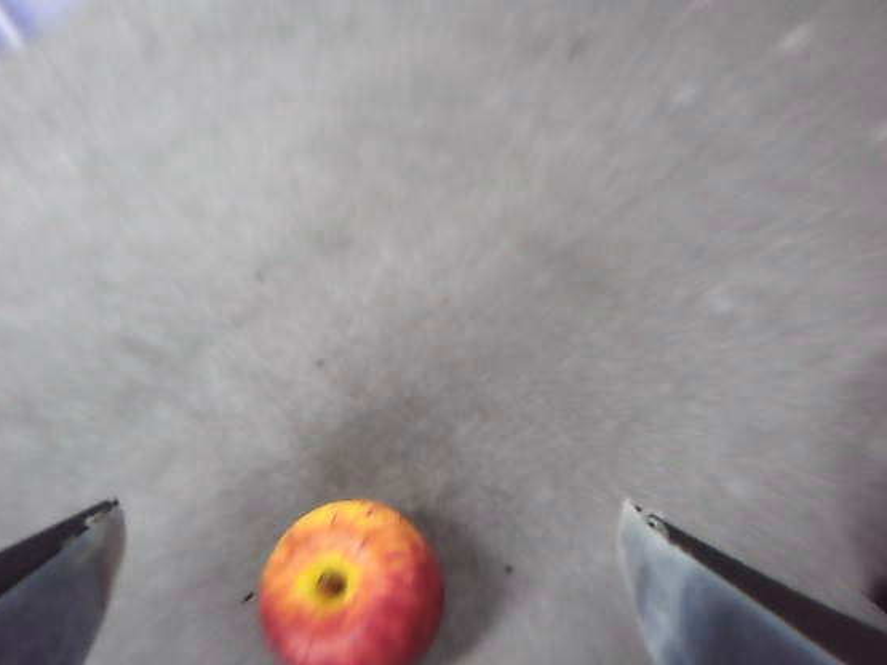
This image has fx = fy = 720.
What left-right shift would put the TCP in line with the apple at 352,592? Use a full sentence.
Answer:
The horizontal offset in the image from the tool tip to the apple at 352,592 is 1.3 cm to the left.
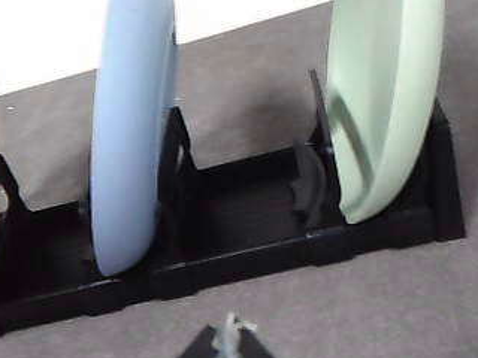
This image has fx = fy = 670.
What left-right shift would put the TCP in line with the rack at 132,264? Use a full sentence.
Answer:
The horizontal offset in the image from the tool tip to the rack at 132,264 is 5.8 cm to the left.
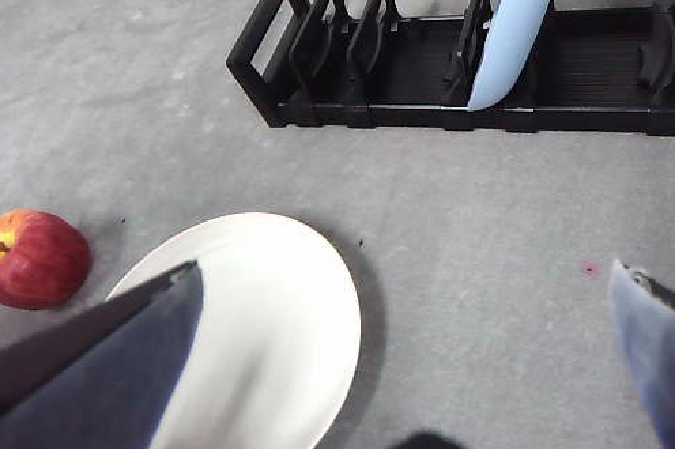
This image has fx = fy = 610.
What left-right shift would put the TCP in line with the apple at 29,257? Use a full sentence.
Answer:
The horizontal offset in the image from the tool tip to the apple at 29,257 is 27.2 cm to the left.
